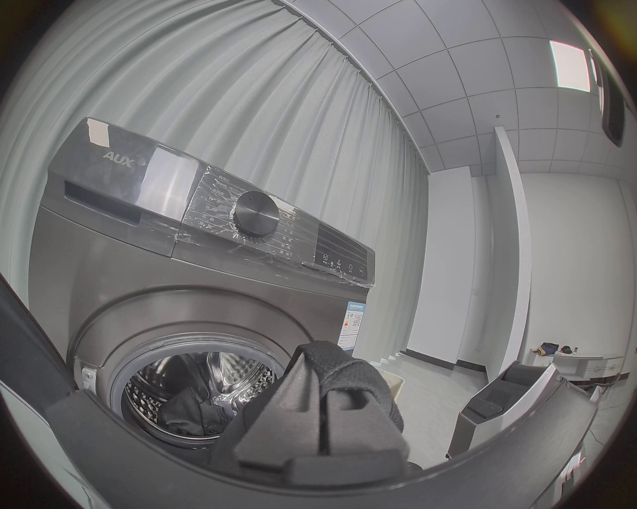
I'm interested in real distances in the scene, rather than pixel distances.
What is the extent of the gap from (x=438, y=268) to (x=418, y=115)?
2045mm

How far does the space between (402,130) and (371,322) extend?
2.427 m

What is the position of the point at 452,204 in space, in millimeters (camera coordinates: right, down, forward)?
(2021, -758, 2130)

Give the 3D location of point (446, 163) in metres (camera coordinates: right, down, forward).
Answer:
(2.082, -1.466, 2.174)

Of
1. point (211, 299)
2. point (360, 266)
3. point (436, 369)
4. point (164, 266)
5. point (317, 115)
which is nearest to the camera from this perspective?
point (164, 266)

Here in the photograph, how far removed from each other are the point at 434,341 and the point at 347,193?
2.150 meters

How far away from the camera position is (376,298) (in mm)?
1419

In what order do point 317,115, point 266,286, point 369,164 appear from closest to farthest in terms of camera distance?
point 266,286
point 317,115
point 369,164

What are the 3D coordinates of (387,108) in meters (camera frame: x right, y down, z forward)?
(0.855, -1.800, 1.625)

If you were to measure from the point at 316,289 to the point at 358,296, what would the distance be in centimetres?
12.1

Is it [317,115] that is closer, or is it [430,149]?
[317,115]

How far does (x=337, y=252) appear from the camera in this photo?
31.2 centimetres

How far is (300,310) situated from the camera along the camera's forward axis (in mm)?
268

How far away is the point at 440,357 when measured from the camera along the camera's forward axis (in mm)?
1703

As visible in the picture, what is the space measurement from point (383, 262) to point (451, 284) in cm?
130.0

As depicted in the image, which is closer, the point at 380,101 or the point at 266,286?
the point at 266,286

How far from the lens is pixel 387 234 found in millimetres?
1498

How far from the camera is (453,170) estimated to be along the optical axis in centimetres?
218.7

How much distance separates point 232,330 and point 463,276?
2577mm

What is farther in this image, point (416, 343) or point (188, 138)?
point (416, 343)

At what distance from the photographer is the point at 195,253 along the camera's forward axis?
0.172 meters

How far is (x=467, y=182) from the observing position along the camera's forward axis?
1.984m

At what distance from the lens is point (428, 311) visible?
2005 millimetres
